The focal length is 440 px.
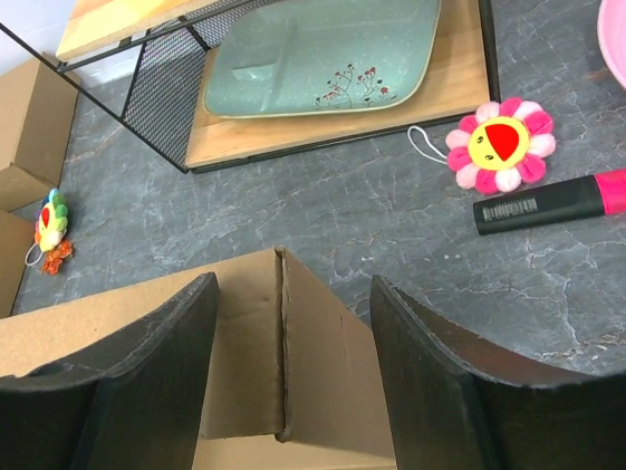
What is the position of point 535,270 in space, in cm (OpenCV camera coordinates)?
(14.1, 2.3, 28.0)

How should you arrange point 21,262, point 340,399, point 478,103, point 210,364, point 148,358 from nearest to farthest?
point 148,358
point 210,364
point 340,399
point 478,103
point 21,262

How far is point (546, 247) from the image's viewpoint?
28.2cm

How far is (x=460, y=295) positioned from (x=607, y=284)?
0.08m

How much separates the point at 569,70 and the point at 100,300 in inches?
13.46

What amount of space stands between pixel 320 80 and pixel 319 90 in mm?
11

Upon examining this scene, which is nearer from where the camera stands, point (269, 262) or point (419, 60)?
point (269, 262)

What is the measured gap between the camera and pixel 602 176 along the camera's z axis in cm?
26.8

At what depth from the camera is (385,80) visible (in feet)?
1.15

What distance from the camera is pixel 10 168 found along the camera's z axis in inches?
19.32

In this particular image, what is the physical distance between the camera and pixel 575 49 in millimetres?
322

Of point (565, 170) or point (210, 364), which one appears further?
point (565, 170)

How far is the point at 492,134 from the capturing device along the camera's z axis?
30.4cm

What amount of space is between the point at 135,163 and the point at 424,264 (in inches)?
13.73

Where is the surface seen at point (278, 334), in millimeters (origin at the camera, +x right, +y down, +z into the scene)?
(-11, 31, 137)

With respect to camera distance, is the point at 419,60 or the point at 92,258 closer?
the point at 419,60

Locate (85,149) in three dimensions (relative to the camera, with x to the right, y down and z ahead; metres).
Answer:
(-0.292, -0.110, 0.545)

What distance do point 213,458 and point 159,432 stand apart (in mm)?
264

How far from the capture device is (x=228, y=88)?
42.0 centimetres

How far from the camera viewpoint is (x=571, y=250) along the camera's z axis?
27.5 cm

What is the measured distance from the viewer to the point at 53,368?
0.07 meters

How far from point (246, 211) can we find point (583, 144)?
266 mm

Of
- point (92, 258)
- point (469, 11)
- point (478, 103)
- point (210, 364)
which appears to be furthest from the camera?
point (92, 258)
